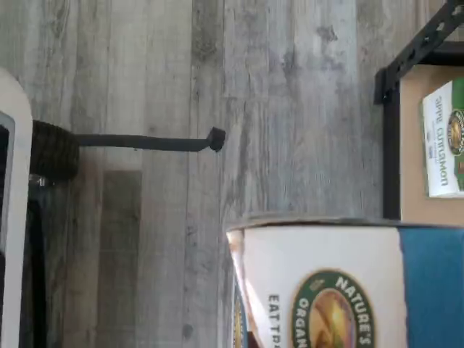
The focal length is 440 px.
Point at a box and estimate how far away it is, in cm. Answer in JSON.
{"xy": [442, 106], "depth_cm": 49.9}
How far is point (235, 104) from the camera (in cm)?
64.5
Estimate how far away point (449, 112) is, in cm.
48.4
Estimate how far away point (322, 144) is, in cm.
63.6
